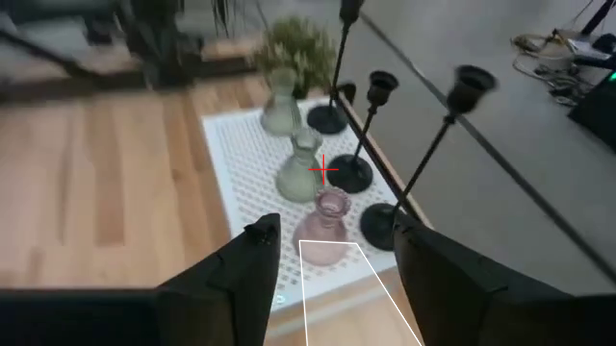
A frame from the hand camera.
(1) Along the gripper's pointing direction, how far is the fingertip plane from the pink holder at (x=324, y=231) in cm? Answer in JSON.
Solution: {"answer_cm": 22.0}
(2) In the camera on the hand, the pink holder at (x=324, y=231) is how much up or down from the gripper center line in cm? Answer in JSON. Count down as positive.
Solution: {"down_cm": 13.2}
